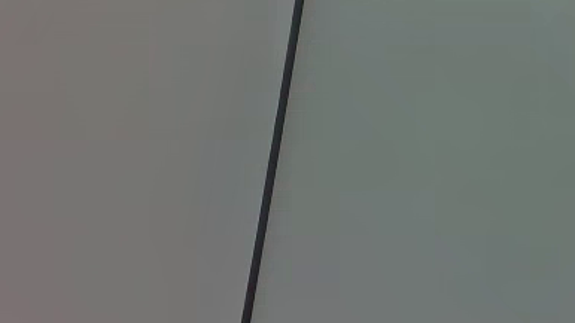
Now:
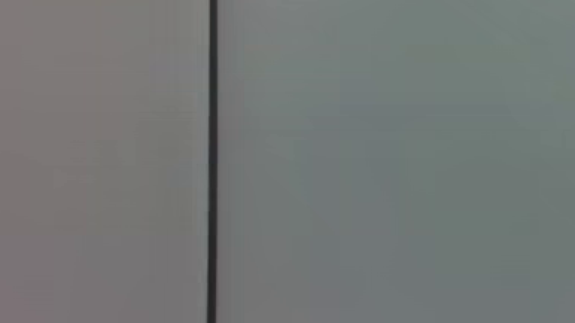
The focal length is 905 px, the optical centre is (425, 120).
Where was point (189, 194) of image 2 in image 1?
[271, 44]
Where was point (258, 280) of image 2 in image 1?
[322, 137]
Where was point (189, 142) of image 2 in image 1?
out of view
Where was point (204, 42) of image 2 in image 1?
out of view
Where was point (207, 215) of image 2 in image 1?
[285, 67]
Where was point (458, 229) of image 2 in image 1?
[519, 126]
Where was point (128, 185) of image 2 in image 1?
[217, 23]
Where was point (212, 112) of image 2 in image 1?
out of view
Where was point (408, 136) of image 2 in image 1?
[488, 28]
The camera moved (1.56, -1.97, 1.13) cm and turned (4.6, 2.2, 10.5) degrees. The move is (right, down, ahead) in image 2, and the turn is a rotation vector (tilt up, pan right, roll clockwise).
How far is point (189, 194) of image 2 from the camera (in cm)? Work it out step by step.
In image 1: (271, 44)
Lens distortion: small
Without the rotation = (271, 44) rotated by (-4.6, -2.2, -10.5) degrees = (231, 149)
Parallax in y = 149 - 194 = -45 px
Pixels from centre = 149 - 120 = 29 px
Depth = (focal length × move down - pixels from centre × move ahead) / parallax = (905 × (-1.97) - 29 × 1.13) / (-45) = (-1782.85 - 32.77) / (-45) = -1815.62 / (-45) = 40.3 cm
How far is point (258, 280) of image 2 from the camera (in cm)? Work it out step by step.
In image 1: (322, 137)
Lens distortion: small
Without the rotation = (322, 137) rotated by (-4.6, -2.2, -10.5) degrees = (298, 232)
Parallax in y = 232 - 280 = -48 px
Pixels from centre = 232 - 120 = 112 px
Depth = (focal length × move down - pixels from centre × move ahead) / parallax = (905 × (-1.97) - 112 × 1.13) / (-48) = (-1782.85 - 126.56) / (-48) = -1909.41 / (-48) = 39.8 cm
